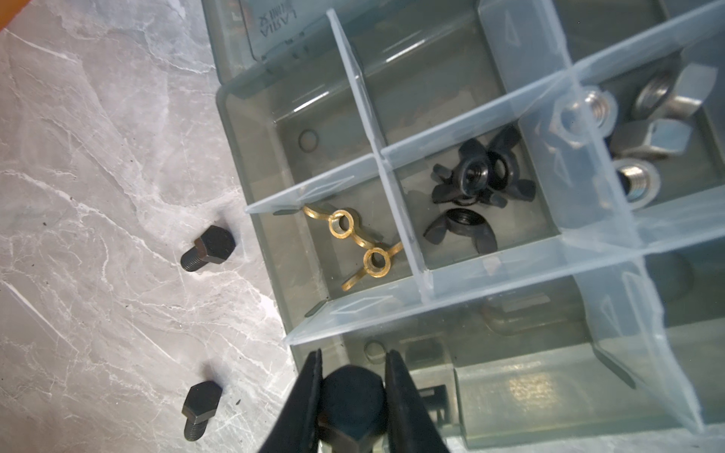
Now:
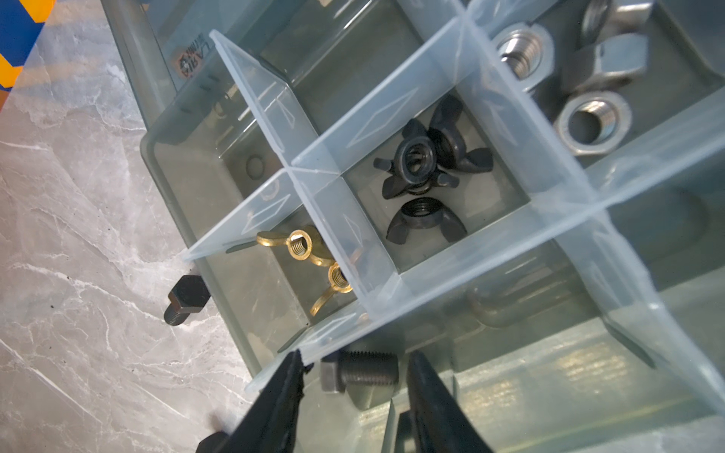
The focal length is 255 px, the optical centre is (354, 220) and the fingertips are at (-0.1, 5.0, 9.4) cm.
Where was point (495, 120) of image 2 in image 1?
[554, 160]
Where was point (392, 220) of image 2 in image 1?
[434, 221]
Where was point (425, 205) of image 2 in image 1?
[467, 216]
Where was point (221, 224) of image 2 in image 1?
[290, 190]
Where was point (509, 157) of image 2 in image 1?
[553, 193]
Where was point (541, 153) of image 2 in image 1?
[593, 198]
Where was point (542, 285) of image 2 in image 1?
[548, 307]
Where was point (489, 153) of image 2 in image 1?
[533, 184]
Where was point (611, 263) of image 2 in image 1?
[631, 298]
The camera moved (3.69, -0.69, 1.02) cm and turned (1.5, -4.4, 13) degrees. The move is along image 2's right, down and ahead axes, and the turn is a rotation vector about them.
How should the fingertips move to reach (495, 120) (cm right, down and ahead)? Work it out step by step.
In image 1: (554, 160)
Lens distortion: small
With the camera's turn undone = (554, 160) rotated by (-1.5, 4.4, -13) degrees = (566, 115)
Parallax in x = 566 - 495 = 71 px
Pixels from centre = 566 - 354 = 212 px
Depth = (focal length * move right - pixels from centre * move ahead) / parallax = (255 * 3.69 - 212 * 1.02) / 71 = (940.95 - 216.24) / 71 = 724.71 / 71 = 10.2 cm
Right of the camera: about 5.7 cm
Down from the camera: about -3.8 cm
From the fingertips = (right, down, depth) - fingertips = (5.7, -3.8, 10.2) - (-0.1, 5.0, 9.4) = (5.8, -8.8, 0.8) cm
If I closed now, would that point be between the fingertips? no
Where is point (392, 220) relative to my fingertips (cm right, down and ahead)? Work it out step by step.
In image 1: (434, 221)
Lens distortion: small
With the camera's turn undone = (434, 221) rotated by (-1.5, 4.4, -13) degrees = (455, 207)
Parallax in x = 455 - 392 = 63 px
Pixels from centre = 455 - 354 = 101 px
Depth = (focal length * move right - pixels from centre * move ahead) / parallax = (255 * 3.69 - 101 * 1.02) / 63 = (940.95 - 103.02) / 63 = 837.93 / 63 = 13.3 cm
Right of the camera = (x - centre x) * depth / focal length = (392 - 354) * 13.3 / 255 = 2.0 cm
Down from the camera = (y - centre y) * depth / focal length = (220 - 220) * 13.3 / 255 = 0.0 cm
From the fingertips = (right, down, depth) - fingertips = (2.0, 0.0, 13.3) - (-0.1, 5.0, 9.4) = (2.1, -5.0, 3.9) cm
If I closed now, would that point be between the fingertips? no
